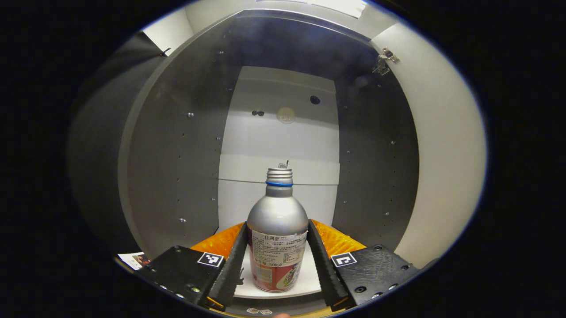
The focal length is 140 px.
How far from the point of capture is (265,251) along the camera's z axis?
0.094 metres

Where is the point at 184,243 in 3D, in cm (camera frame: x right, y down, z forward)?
(-13.9, 13.4, 13.1)

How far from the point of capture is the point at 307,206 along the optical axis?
35.6cm

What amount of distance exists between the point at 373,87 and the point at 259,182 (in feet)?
1.245

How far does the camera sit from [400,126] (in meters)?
0.176

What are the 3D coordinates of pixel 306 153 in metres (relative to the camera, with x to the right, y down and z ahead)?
(0.064, -0.021, 0.368)

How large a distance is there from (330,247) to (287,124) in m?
0.339

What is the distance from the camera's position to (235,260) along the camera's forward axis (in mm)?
73

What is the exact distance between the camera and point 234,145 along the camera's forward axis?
1.105ft

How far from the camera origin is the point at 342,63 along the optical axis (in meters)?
0.306

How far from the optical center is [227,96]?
0.305m

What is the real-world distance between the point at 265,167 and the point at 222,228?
223 mm

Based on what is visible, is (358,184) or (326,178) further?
(326,178)

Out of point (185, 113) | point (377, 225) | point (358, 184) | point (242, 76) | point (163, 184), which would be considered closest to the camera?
point (163, 184)

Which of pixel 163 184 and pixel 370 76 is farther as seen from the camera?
pixel 370 76

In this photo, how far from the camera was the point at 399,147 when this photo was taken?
0.597 feet

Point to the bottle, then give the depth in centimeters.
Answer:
[277,238], 9.3 centimeters

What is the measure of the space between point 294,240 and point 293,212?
0.090 feet
